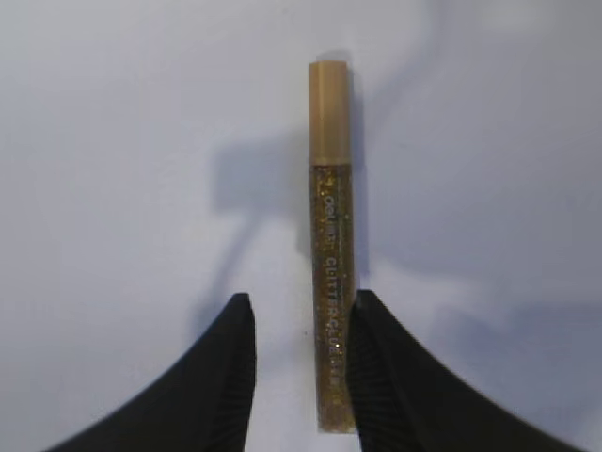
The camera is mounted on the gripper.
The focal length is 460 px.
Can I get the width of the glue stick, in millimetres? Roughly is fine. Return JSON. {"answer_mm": 14}
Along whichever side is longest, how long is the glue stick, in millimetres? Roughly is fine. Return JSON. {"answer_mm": 127}
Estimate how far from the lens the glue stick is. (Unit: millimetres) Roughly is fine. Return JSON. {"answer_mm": 156}
